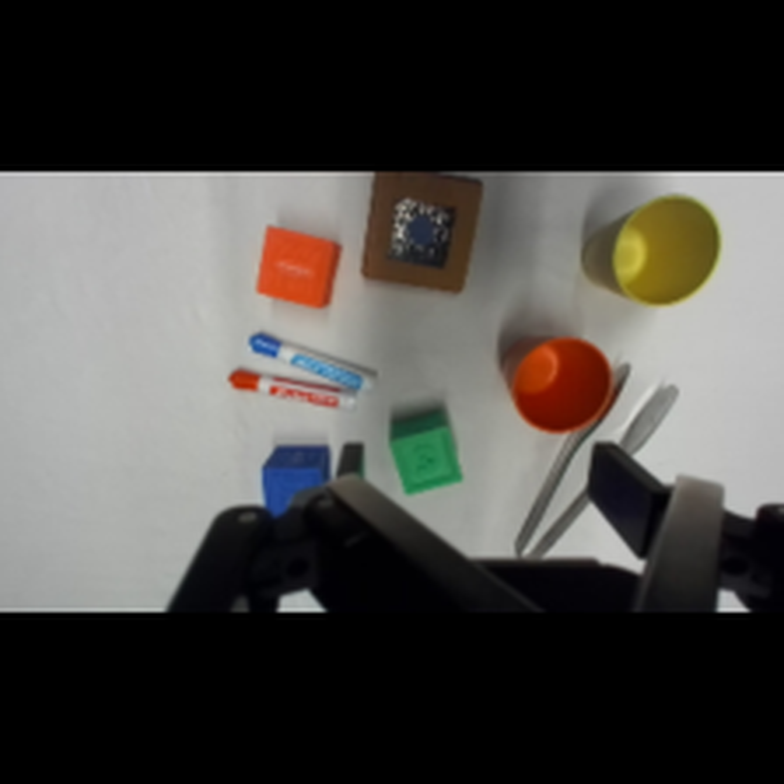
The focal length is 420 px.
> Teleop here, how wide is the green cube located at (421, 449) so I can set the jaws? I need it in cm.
I'd put it at 5.9 centimetres.
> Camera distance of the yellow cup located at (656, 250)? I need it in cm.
The depth is 38.2 centimetres.
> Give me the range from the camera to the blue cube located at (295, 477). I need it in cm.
39.8 centimetres from the camera.
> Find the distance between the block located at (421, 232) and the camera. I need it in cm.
Close to 35.9 centimetres.
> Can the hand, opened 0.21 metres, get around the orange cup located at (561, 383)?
Yes
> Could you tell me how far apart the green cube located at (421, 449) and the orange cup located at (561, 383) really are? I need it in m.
About 0.150 metres apart.
